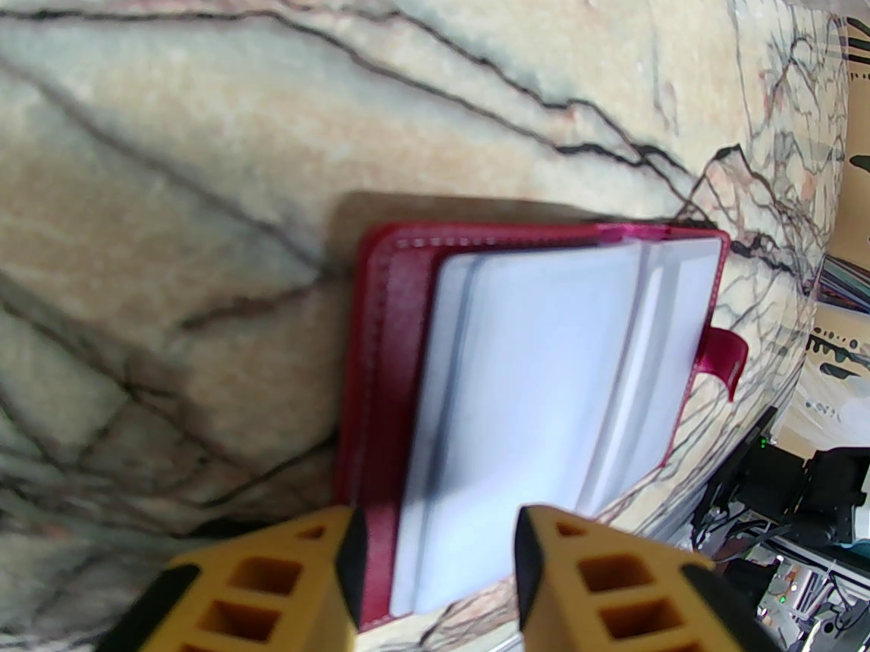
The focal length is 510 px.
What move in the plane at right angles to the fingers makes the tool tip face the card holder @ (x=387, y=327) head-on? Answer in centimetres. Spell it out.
Zero centimetres to the left / four centimetres up
